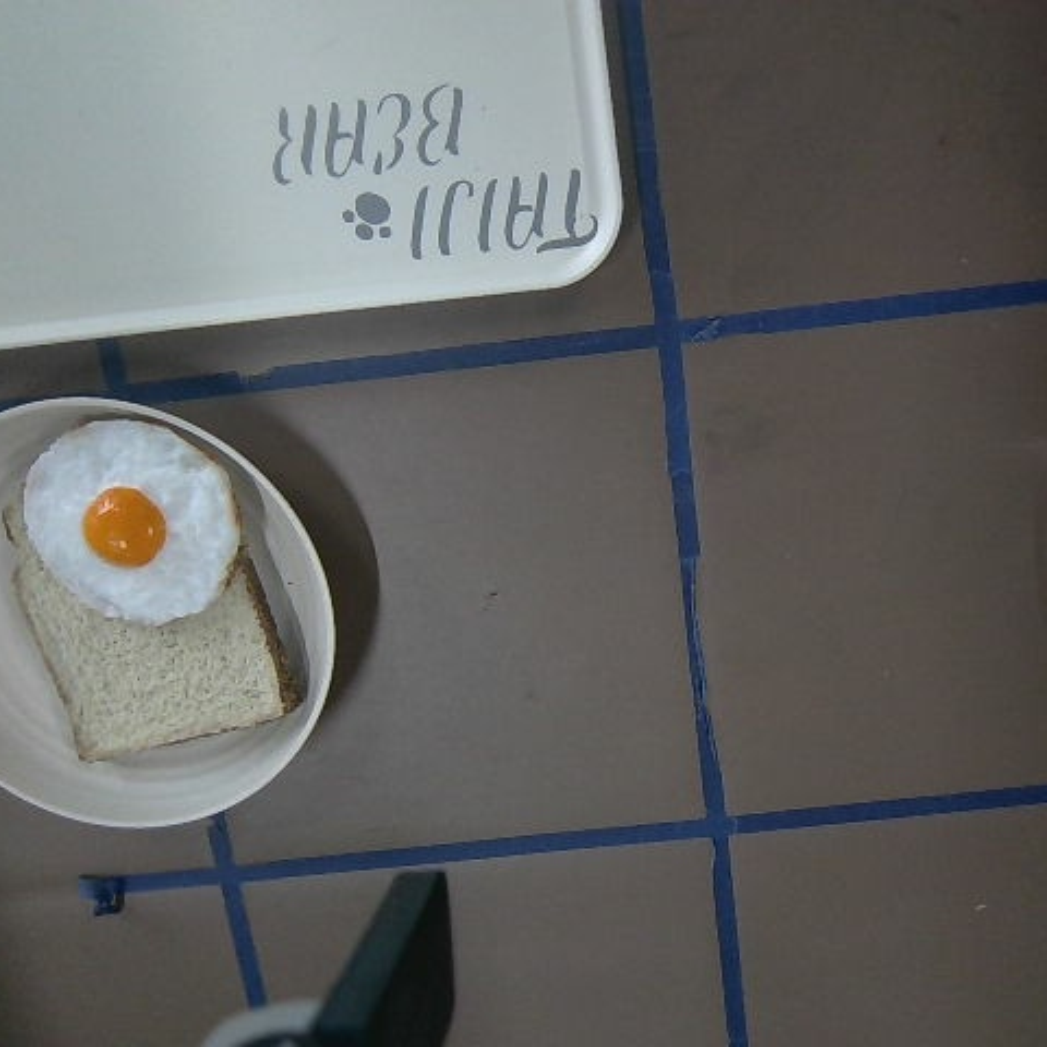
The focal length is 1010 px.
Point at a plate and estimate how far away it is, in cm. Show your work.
Pixel: (179, 784)
Edge pixels: (154, 411), (154, 825)
Size in the image = 825 - 411 = 414 px
Real size ≈ 19.2 cm
Distance = focal length * real size / size in the image = 1010 * 19.2 / 414 = 46.8 cm
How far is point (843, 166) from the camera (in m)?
0.427
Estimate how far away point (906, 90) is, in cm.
42.0
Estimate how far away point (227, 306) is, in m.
0.436
